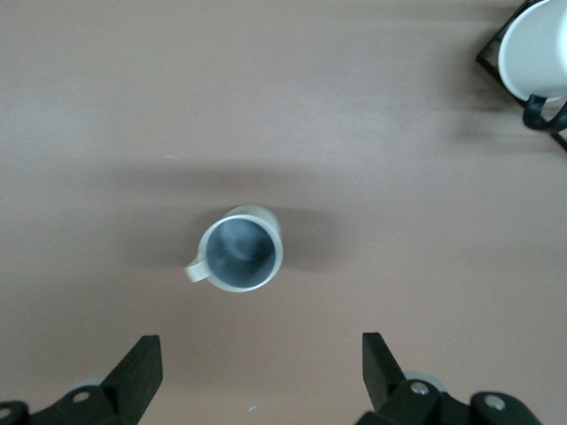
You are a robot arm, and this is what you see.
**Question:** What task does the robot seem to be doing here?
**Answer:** It seems to be getting ready to pick up the small mug from the table.

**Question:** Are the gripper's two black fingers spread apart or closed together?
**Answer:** The two black fingers are spread apart.

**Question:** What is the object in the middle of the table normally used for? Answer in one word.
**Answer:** Drinking

**Question:** What's the distance between the cup at (237, 251) and point (291, 304) (millimeters)? No need to be exact. Digits only.
**Answer:** 103

